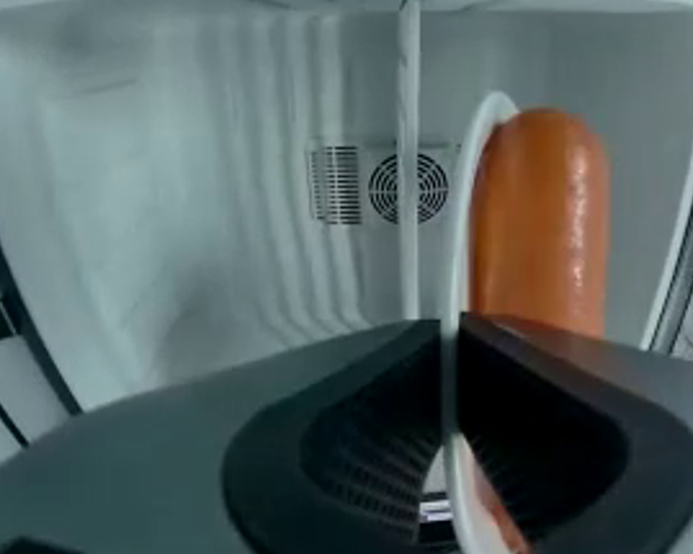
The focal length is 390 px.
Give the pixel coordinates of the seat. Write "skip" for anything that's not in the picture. skip
